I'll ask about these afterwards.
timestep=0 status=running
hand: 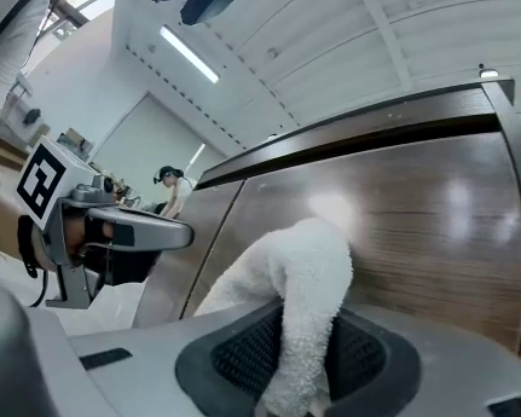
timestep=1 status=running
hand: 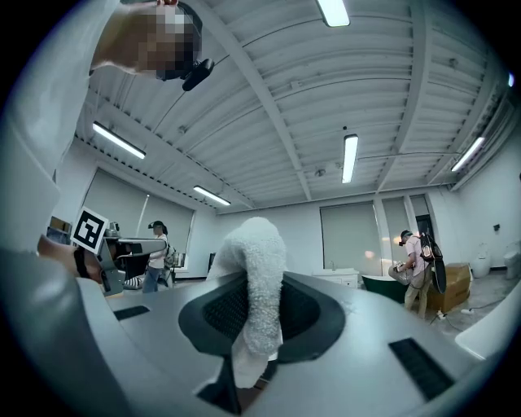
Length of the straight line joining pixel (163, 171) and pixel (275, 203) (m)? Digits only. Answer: 3.38
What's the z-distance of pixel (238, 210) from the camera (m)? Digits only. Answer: 4.64
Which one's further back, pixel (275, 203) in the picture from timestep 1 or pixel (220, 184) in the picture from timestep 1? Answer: pixel (275, 203) in the picture from timestep 1
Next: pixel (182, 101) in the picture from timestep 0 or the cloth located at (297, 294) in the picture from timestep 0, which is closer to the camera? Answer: cloth located at (297, 294) in the picture from timestep 0
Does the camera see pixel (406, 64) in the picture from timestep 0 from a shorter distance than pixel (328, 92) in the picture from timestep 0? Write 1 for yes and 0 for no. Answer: 1
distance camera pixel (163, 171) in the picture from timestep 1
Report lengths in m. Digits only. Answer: 2.71
